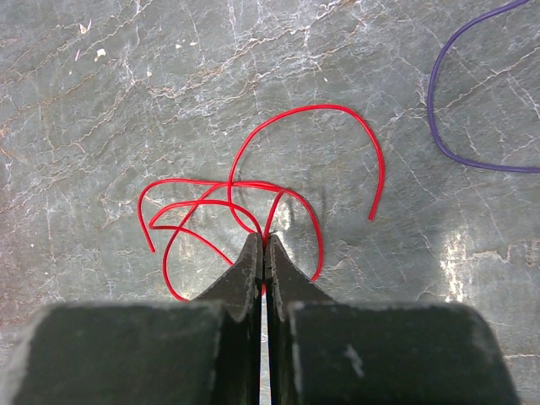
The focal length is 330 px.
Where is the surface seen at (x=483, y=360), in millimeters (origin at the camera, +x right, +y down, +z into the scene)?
(20, 15, 31)

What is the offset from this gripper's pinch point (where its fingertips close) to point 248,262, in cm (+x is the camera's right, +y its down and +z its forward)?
(-0.4, 0.1, -4.1)

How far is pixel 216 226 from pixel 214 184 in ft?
0.077

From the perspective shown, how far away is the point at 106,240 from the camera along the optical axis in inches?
8.67

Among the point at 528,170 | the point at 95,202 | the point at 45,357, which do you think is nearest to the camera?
the point at 45,357

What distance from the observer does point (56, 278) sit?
0.243 metres

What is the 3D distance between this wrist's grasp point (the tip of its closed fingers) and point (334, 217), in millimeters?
37

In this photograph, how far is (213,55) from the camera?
0.182m

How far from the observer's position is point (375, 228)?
0.150 metres

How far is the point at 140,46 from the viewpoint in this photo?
20.3 centimetres

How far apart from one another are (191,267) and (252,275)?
0.345ft

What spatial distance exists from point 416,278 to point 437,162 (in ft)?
0.168

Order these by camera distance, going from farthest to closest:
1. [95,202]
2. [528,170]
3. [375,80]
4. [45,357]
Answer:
[95,202] > [375,80] > [528,170] > [45,357]

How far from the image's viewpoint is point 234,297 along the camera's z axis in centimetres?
8.1

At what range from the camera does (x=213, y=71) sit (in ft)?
0.597

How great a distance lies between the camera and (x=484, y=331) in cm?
3.3

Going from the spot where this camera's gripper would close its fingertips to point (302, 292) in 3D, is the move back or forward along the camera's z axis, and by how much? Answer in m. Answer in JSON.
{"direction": "back", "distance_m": 0.065}

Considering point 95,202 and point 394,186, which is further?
point 95,202

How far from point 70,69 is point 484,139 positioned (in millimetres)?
256

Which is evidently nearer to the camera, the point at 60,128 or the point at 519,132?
the point at 519,132

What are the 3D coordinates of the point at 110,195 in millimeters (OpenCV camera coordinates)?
(-105, -5, 217)

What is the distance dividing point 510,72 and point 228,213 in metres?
0.141

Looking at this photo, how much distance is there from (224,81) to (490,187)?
0.137 meters

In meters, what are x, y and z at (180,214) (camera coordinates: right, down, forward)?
(-0.052, 0.007, 0.194)

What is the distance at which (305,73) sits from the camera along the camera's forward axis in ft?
0.529

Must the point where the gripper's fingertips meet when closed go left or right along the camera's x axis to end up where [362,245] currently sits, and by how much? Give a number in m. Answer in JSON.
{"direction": "right", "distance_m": 0.046}

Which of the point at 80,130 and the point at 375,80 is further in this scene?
the point at 80,130
